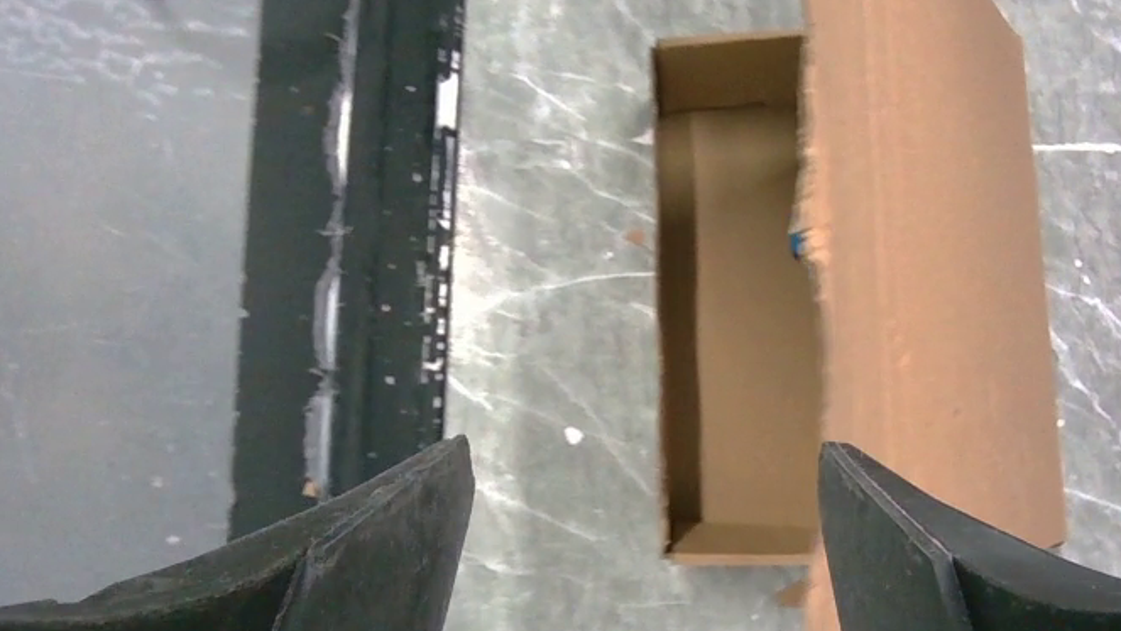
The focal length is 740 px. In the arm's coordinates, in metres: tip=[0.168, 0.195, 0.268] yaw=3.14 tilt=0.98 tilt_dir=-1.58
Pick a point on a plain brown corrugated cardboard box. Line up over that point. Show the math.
Plain brown corrugated cardboard box: at (920, 384)
Where the gripper would land: (662, 453)
Gap right in the picture ≈ 0.080 m
Gap up in the picture ≈ 0.021 m
Picture right, in the arm's axes = (cos(yaw), sin(yaw)) = (cos(3.14), sin(3.14)) = (-1.000, 0.002)
Picture up, in the arm's axes = (-sin(yaw), cos(yaw)) = (-0.002, -1.000)
Move = gap right × picture right + gap up × picture up = 0.080 × (-1.000, 0.002) + 0.021 × (-0.002, -1.000) = (-0.080, -0.021) m
Target = tip + move = (0.168, 0.195) + (-0.080, -0.021) = (0.088, 0.174) m
Distance to move = √((-0.080)² + (-0.021)²) = 0.083 m
Already lined up (within 0.02 m)? 0.083 ≥ 0.02, so no
